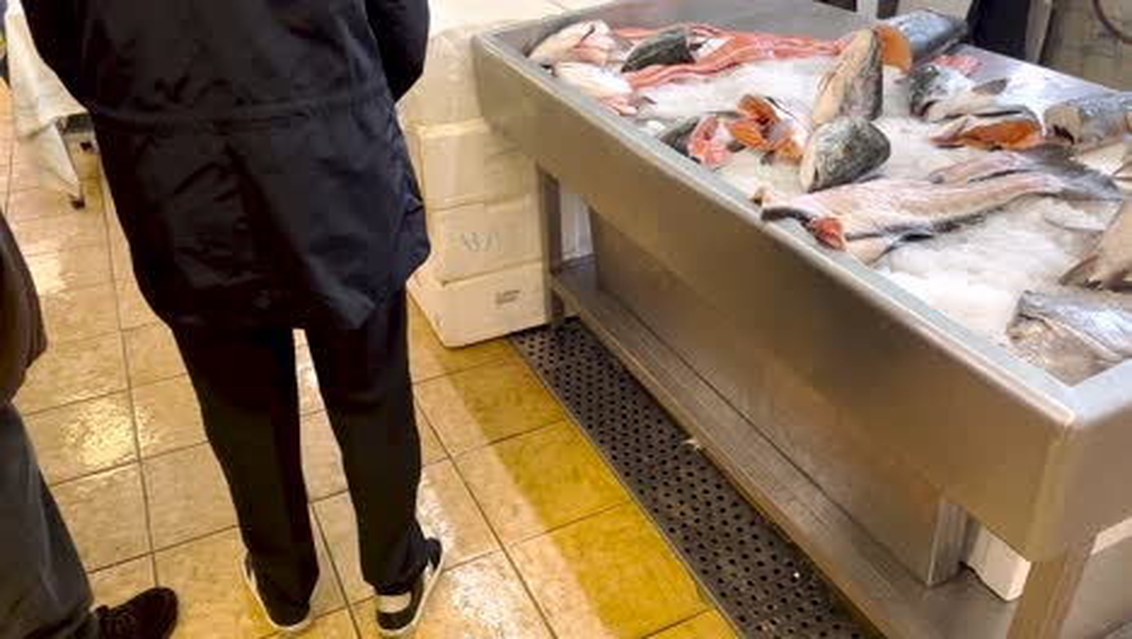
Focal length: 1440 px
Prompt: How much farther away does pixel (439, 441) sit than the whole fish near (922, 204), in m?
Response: 1.09 m.

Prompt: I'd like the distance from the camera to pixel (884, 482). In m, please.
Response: 2.93 m.

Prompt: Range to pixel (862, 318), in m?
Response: 2.49 m.

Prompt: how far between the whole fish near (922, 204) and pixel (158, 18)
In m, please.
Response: 1.43 m.

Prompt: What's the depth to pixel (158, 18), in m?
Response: 2.38 m.

